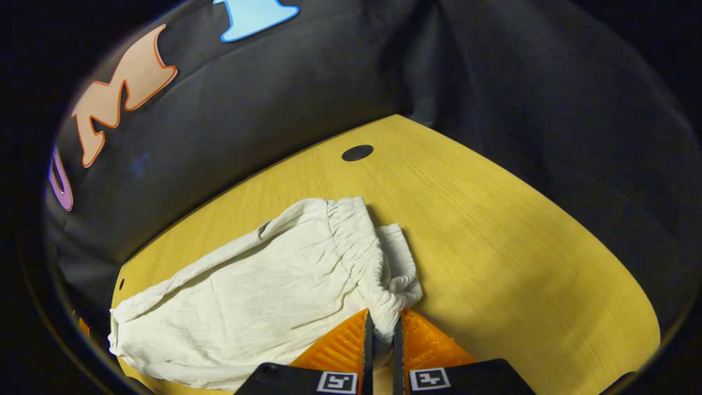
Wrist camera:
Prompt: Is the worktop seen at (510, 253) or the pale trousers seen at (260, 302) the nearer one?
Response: The worktop.

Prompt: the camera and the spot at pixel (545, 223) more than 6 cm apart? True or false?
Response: True.

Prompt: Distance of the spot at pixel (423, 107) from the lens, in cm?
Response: 49.6 cm.

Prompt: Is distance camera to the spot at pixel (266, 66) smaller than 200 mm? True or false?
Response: False.

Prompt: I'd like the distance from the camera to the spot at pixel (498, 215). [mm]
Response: 181 mm.

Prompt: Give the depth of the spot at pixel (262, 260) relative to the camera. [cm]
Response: 22.0 cm.

